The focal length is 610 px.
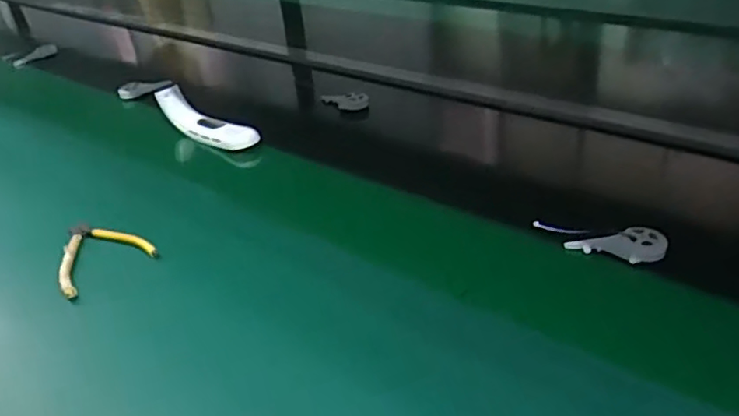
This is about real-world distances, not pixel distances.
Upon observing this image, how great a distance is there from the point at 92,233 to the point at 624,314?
61.7 centimetres

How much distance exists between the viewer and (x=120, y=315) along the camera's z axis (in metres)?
0.657

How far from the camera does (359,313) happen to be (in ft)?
2.128

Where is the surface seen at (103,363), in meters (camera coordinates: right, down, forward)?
(-0.283, 0.165, 0.644)

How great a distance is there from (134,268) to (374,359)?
28.7cm

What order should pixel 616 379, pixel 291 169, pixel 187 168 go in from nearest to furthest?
pixel 616 379
pixel 291 169
pixel 187 168

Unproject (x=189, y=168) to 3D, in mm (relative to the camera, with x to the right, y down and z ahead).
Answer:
(-306, -67, 1029)

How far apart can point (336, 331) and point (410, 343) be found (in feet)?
0.270

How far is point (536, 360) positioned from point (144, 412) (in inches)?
16.30

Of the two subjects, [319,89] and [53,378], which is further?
[319,89]

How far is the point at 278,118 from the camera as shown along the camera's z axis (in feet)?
6.666

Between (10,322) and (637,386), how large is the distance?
0.608 metres

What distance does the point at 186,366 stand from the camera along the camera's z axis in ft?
2.179

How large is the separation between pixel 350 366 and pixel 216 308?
0.161m

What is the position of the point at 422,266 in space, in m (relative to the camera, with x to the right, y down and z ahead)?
(0.063, 0.070, 0.719)

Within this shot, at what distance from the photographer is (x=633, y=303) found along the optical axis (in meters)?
0.636

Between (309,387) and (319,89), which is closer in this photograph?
(309,387)

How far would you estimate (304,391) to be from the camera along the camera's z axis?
66.2 cm

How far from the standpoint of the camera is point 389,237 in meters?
0.739

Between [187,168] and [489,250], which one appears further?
[187,168]

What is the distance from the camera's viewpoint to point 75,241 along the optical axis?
0.722 m

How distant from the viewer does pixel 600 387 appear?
0.523 metres

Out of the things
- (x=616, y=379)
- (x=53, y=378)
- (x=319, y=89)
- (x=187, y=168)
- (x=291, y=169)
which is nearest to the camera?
(x=616, y=379)
